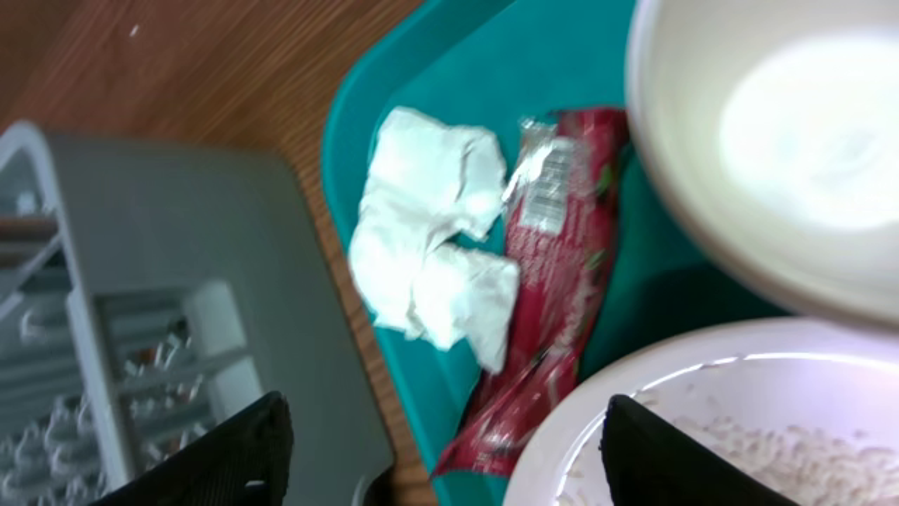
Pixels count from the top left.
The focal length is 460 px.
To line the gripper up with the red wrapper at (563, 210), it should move 39 mm right and 20 mm up.
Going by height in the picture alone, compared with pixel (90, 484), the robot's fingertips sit higher.
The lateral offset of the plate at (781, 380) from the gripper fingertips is 93 mm right.
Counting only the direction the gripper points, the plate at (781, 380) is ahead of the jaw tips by 28 mm.
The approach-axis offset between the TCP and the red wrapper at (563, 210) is 72 mm.
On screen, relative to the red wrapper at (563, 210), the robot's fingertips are lower.
